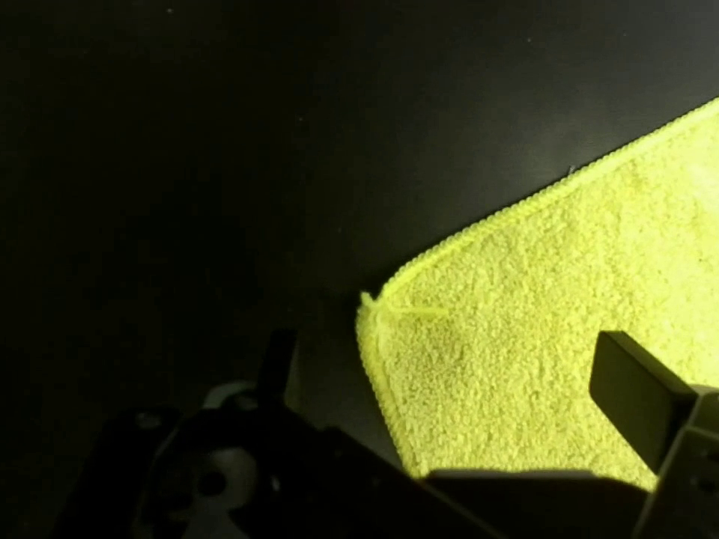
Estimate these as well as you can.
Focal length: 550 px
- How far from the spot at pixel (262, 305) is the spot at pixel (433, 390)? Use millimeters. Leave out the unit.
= 68
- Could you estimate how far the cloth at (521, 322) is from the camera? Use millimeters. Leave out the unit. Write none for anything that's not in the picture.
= 200
